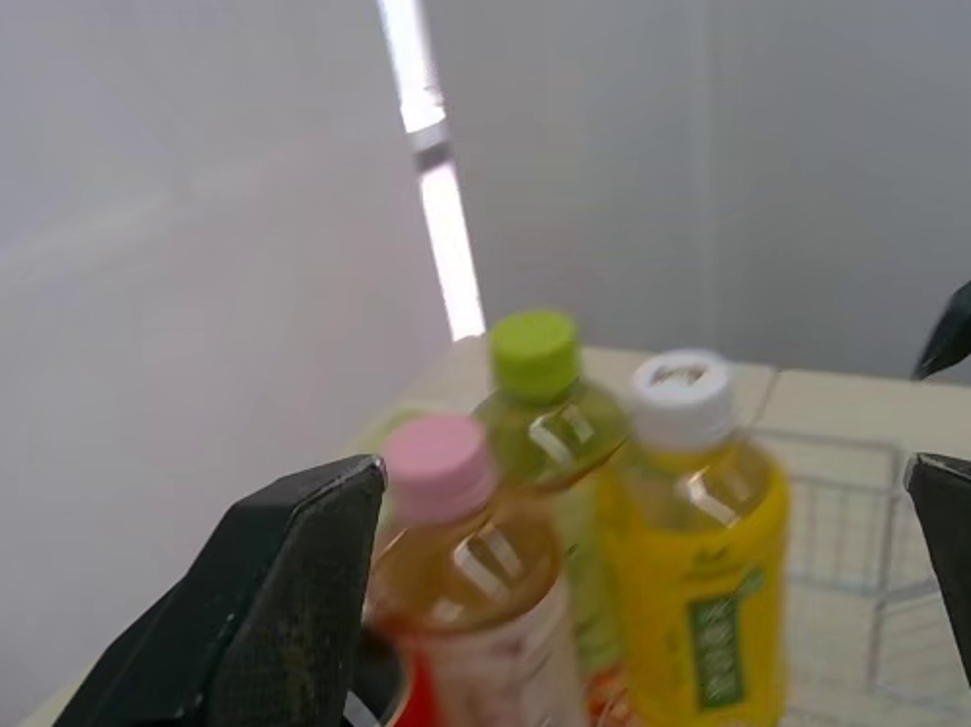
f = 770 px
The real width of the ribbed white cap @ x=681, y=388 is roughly 3.0 centimeters.
